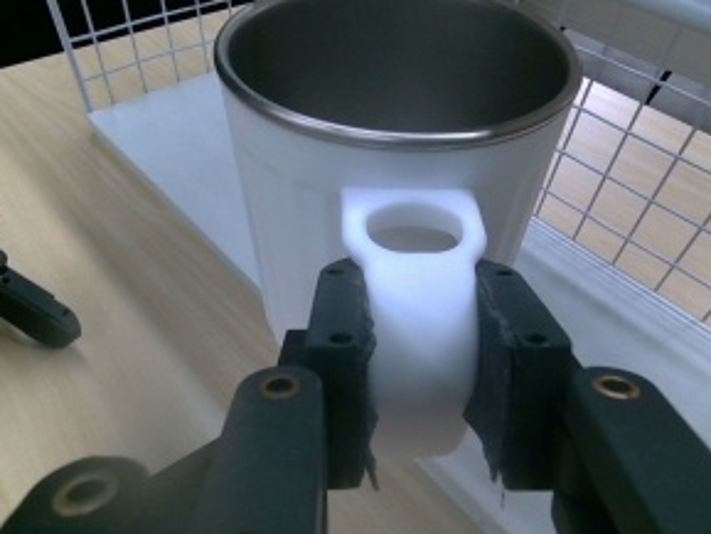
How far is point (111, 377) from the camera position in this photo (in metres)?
0.25

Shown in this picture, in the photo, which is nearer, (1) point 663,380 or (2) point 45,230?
(1) point 663,380

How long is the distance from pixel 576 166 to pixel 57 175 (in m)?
0.35

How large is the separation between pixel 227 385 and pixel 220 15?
41.2 centimetres

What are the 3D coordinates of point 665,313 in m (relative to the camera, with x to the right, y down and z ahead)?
(0.158, 0.024, 0.268)

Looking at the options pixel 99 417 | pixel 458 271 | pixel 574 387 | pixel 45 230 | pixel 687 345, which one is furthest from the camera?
pixel 45 230

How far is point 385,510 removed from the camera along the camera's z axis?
0.690 ft

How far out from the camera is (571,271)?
285mm

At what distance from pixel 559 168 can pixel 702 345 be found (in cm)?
15.9

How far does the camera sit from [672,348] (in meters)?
0.25

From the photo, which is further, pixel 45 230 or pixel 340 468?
pixel 45 230

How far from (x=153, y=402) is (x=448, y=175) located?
189mm

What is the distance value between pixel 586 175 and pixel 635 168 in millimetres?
42

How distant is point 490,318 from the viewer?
3.25 inches

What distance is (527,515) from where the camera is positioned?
19.9 cm

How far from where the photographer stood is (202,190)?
31.8 cm

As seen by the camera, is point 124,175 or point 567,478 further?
point 124,175

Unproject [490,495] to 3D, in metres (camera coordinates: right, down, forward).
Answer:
(0.052, 0.088, 0.203)

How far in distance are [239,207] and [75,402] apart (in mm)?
131

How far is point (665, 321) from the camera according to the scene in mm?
264

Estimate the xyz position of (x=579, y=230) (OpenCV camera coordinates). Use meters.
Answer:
(0.125, -0.021, 0.295)

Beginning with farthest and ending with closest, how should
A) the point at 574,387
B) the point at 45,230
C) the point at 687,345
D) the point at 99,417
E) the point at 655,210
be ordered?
1. the point at 655,210
2. the point at 45,230
3. the point at 687,345
4. the point at 99,417
5. the point at 574,387

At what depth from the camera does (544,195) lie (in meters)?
0.33
